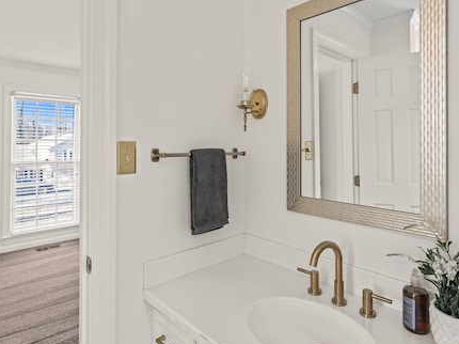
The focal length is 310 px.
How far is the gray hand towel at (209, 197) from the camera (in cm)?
140.5
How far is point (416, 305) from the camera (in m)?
0.937
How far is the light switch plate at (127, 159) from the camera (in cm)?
121.7
